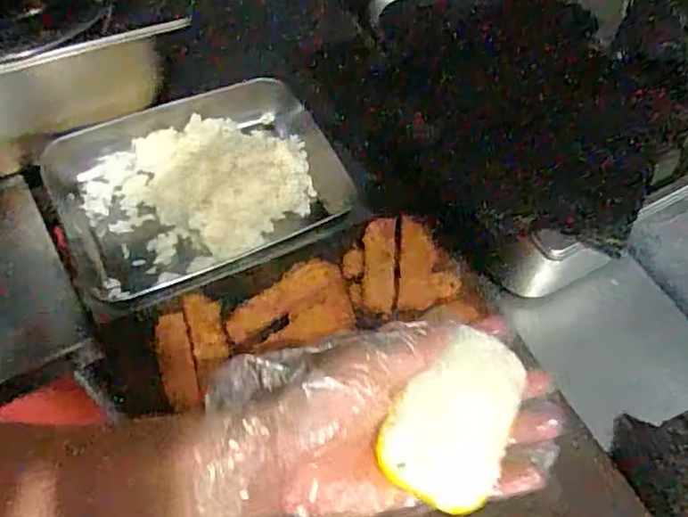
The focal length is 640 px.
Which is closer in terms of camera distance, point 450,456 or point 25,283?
point 450,456

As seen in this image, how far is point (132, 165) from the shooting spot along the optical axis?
64.3 centimetres

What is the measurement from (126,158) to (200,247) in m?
0.136

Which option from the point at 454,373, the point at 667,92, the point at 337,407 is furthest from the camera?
the point at 667,92

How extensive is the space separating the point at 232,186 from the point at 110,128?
151 millimetres

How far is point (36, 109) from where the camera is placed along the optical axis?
62.1 centimetres

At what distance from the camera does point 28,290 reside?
0.599 m

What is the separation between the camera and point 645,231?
56.5 cm

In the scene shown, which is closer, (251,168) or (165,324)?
(165,324)

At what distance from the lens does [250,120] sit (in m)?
0.675

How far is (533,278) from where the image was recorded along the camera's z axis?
1.838 feet

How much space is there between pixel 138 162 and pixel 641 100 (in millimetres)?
466

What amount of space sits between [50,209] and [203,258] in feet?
0.525

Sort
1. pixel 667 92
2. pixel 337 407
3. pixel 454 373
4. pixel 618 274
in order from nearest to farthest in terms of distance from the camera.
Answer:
pixel 337 407
pixel 454 373
pixel 667 92
pixel 618 274

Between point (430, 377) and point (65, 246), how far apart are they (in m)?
0.407

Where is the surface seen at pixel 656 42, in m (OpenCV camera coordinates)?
(0.243, -0.168, 0.499)

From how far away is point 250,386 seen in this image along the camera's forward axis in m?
0.297

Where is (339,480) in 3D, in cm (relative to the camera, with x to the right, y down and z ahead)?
(-0.2, 10.5, 30.2)

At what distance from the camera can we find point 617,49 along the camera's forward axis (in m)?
0.534

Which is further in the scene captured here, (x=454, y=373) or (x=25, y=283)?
(x=25, y=283)

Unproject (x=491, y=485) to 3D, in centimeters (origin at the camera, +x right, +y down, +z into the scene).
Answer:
(7.1, 11.0, 31.0)

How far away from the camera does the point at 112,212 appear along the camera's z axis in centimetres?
61.9

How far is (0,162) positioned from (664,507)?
660mm
